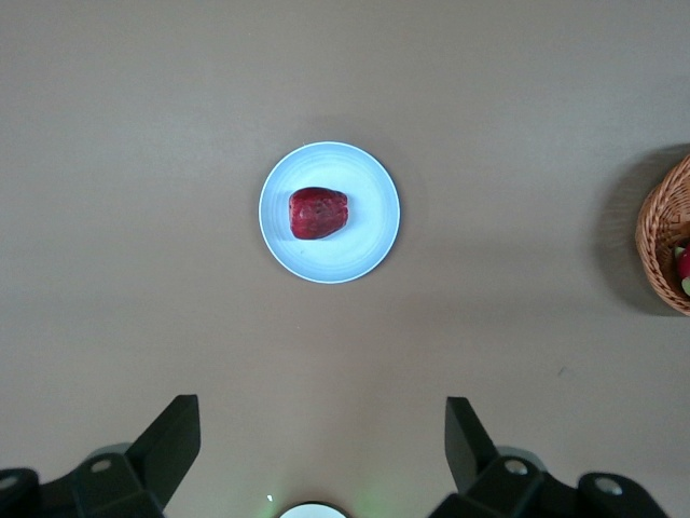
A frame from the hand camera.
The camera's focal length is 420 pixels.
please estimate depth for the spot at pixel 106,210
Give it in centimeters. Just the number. 62.6
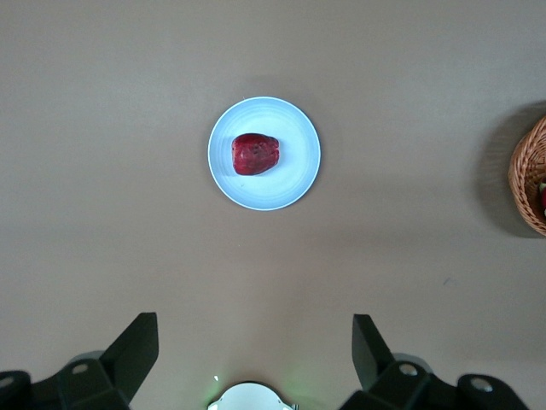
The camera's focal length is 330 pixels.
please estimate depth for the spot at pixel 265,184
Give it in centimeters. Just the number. 61.4
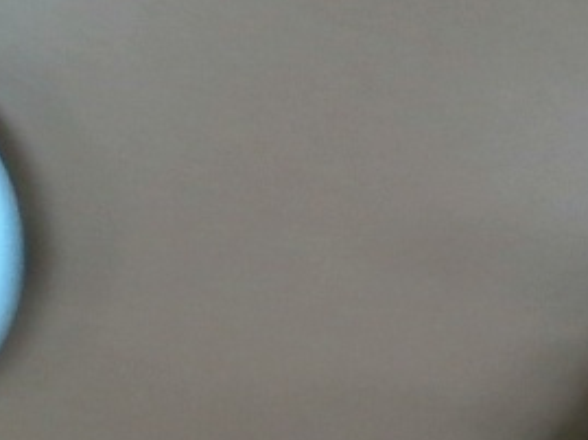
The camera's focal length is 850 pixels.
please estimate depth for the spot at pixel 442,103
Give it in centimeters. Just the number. 43.0
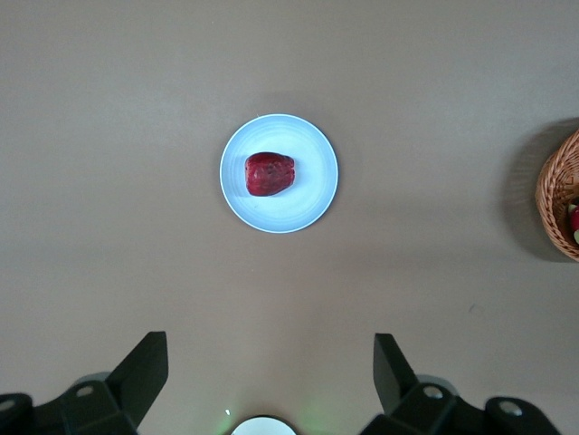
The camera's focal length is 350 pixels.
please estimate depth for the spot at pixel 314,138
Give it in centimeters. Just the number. 59.0
